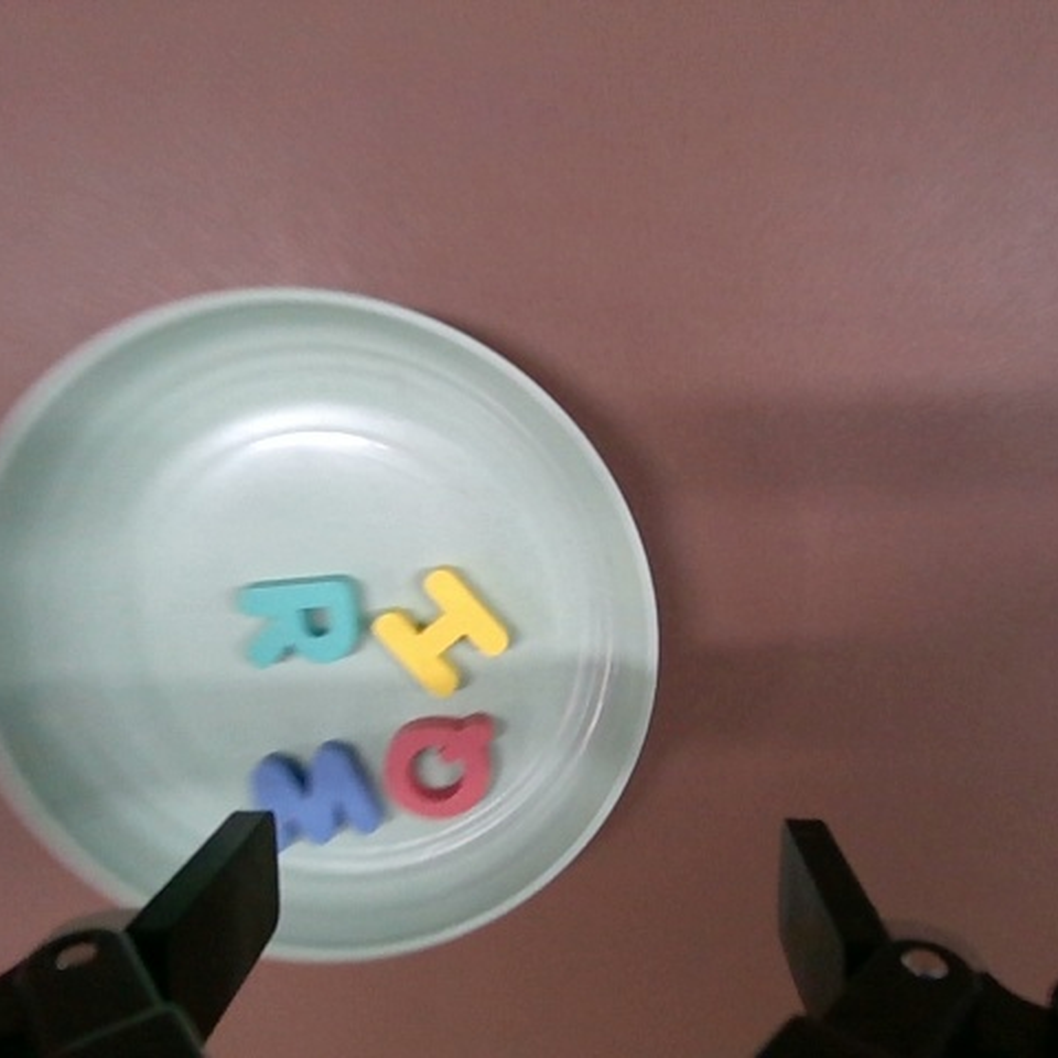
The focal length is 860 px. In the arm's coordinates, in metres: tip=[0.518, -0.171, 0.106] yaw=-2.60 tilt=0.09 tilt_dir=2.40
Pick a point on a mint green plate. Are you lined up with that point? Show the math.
Mint green plate: at (241, 439)
Where the gripper would land: (543, 679)
Gap right in the picture ~ -0.087 m
Gap up in the picture ~ 0.077 m
Picture right, in the arm's axes = (cos(yaw), sin(yaw)) = (cos(-2.60), sin(-2.60)) = (-0.857, -0.516)
Picture up, in the arm's axes = (-sin(yaw), cos(yaw)) = (0.516, -0.857)
Move = gap right * picture right + gap up * picture up = -0.087 * (-0.857, -0.516) + 0.077 * (0.516, -0.857) = (0.114, -0.021) m
New position = tip + move = (0.518, -0.171) + (0.114, -0.021) = (0.632, -0.192) m
Distance to move = sqrt(0.114**2 + (-0.021)**2) = 0.116 m
Lined up (within 0.02 m)? 0.116 >= 0.02, so no
